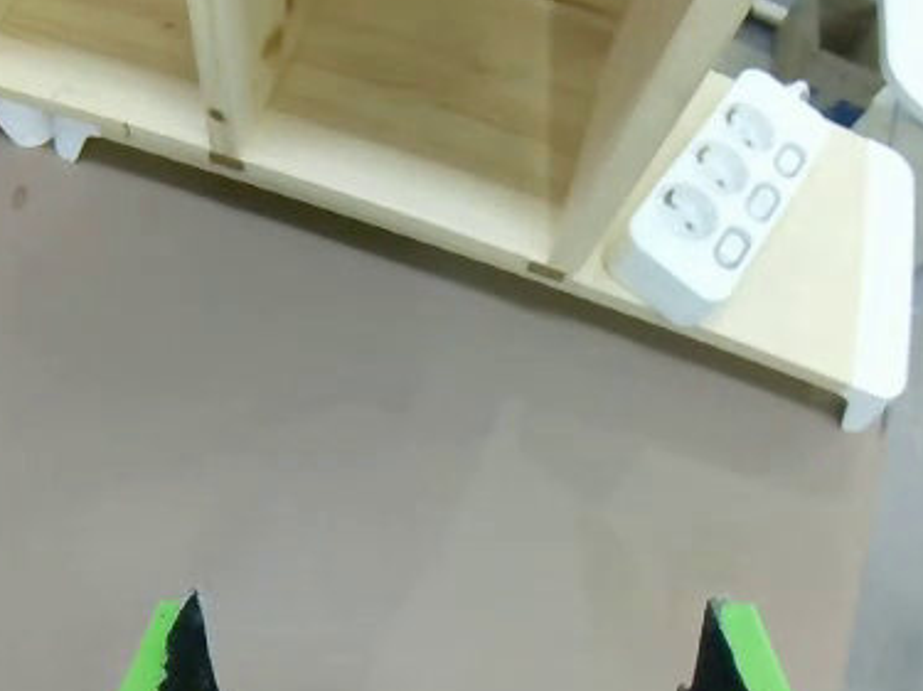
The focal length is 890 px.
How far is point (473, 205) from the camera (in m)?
0.487
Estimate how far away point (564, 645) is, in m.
0.484
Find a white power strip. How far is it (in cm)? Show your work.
Position in the image: (702, 225)
Edges: (673, 161), (774, 228)
Apparent size = √((774 - 673)² + (228 - 161)²) = 121 px
Actual size ≈ 7.1 cm
Distance = focal length · actual size / apparent size = 890 · 7.1 / 121 = 52.2 cm
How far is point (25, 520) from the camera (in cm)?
46.9
